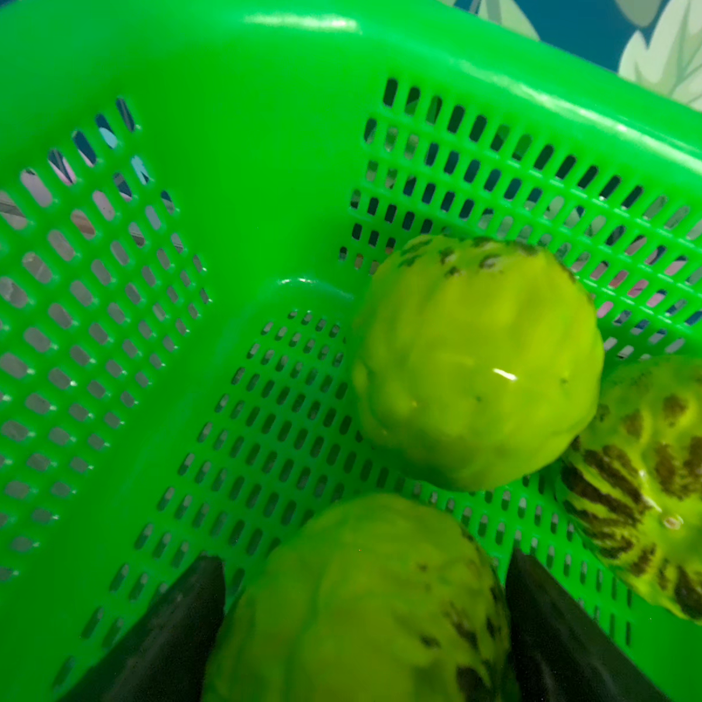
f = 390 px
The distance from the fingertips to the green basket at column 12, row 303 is 104 mm.
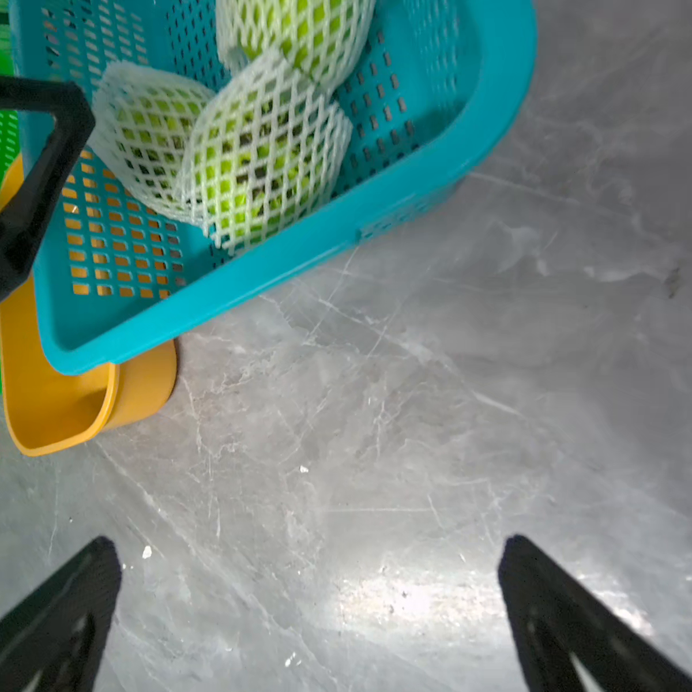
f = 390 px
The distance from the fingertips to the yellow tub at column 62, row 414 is 339 mm.
